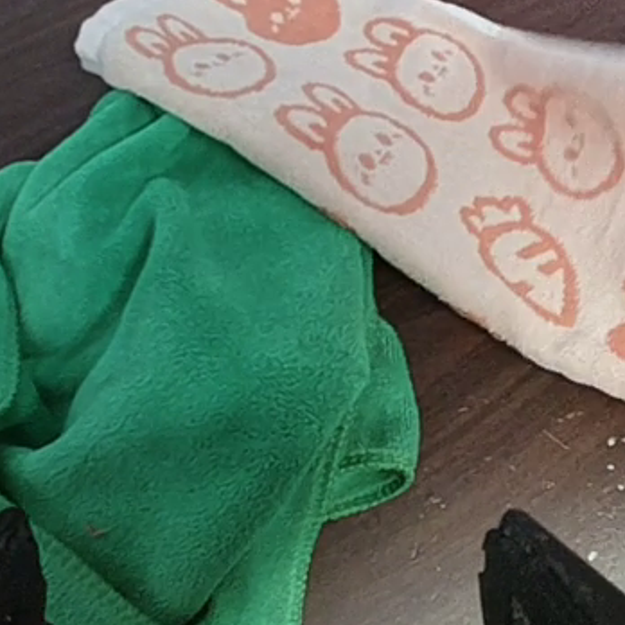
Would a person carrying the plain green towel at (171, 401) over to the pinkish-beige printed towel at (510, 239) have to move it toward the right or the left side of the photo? right
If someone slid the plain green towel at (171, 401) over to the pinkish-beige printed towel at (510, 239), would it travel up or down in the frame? up
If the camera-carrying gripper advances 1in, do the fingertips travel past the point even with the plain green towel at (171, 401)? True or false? false
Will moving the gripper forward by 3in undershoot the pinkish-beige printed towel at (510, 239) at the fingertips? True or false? true
